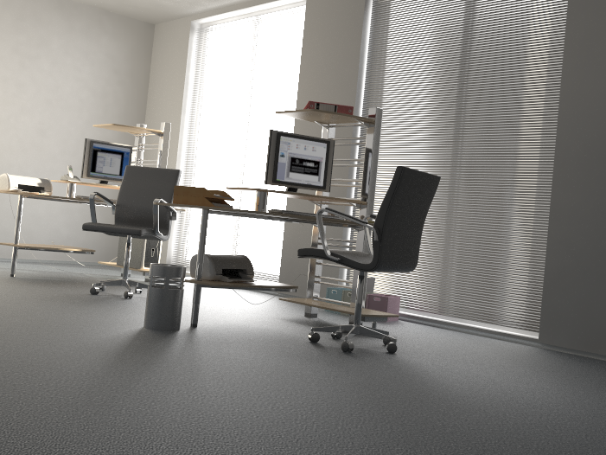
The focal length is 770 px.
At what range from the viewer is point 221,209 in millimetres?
4513

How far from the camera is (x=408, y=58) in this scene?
21.1 ft

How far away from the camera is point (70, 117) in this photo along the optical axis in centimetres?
880

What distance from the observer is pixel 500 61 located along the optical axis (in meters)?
5.75

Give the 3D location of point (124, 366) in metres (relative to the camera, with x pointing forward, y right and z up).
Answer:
(3.28, -0.75, -0.59)

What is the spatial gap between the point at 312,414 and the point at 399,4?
4.69m

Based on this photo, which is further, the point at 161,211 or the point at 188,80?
the point at 188,80

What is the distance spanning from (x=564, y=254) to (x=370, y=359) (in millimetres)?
1877

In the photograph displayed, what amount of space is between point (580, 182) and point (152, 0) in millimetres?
5276

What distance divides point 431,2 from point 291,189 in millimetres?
2157

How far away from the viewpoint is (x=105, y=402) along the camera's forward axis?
104 inches

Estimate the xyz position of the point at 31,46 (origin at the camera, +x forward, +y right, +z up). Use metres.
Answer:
(8.45, -2.98, 1.99)

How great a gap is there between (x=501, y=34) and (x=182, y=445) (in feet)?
14.8

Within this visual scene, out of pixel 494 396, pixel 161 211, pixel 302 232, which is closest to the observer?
pixel 494 396

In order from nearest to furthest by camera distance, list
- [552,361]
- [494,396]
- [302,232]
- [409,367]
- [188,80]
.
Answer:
[494,396] → [409,367] → [552,361] → [302,232] → [188,80]

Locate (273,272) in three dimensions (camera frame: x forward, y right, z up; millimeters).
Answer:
(7552, -287, -435)

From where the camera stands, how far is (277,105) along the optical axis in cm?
771

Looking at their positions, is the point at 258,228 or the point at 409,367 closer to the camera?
the point at 409,367

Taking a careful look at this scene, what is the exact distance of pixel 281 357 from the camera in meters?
3.87

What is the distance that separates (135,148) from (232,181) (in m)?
1.21

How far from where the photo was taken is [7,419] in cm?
232

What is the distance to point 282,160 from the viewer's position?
5.26 metres

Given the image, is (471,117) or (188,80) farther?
(188,80)
